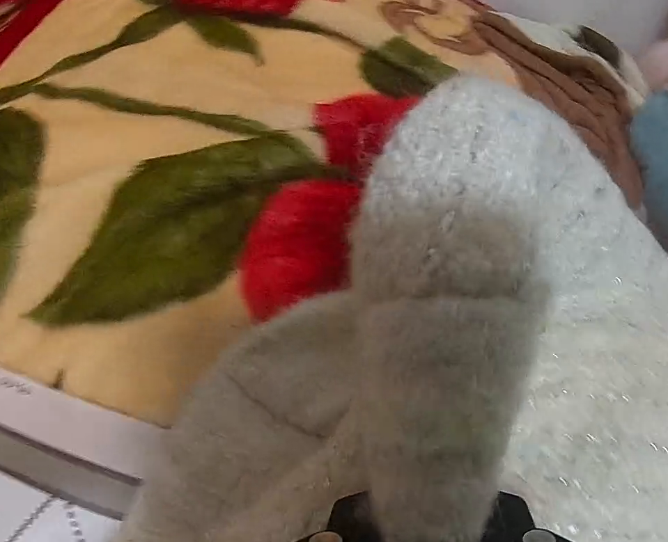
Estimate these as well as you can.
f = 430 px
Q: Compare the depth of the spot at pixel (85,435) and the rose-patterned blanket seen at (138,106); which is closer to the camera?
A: the spot at pixel (85,435)
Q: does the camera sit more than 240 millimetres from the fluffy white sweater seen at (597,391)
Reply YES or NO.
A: NO
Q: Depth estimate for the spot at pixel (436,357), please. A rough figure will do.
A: 72 millimetres
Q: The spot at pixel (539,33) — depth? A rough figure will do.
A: 495 millimetres
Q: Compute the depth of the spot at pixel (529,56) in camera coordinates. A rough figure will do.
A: 470 millimetres
